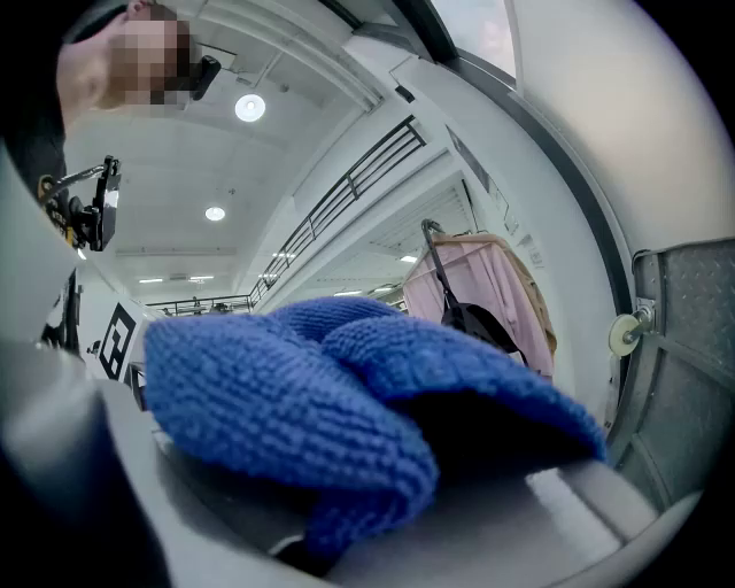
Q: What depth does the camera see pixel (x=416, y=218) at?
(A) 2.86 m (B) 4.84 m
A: (A) 2.86 m
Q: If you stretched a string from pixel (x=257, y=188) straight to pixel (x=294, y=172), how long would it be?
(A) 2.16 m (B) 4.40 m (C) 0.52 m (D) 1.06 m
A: (D) 1.06 m
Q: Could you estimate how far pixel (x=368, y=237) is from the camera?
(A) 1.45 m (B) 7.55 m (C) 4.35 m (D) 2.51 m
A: (D) 2.51 m
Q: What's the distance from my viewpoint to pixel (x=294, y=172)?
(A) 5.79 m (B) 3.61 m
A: (B) 3.61 m
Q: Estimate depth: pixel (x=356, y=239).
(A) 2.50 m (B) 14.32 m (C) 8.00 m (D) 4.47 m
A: (A) 2.50 m
